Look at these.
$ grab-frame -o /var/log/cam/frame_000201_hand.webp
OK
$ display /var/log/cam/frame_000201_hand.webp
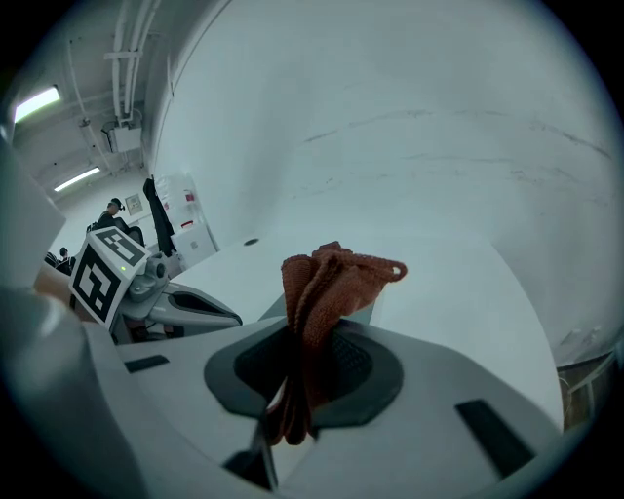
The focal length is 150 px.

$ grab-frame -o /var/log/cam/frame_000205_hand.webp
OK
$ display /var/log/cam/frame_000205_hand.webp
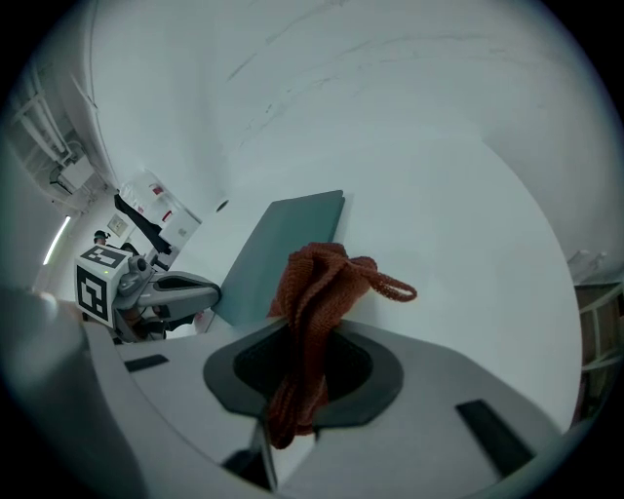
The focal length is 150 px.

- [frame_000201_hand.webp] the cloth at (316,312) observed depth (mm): 84
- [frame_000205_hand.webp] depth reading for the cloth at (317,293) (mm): 92
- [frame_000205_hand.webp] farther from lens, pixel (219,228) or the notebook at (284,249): pixel (219,228)
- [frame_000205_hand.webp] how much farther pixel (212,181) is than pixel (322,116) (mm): 331
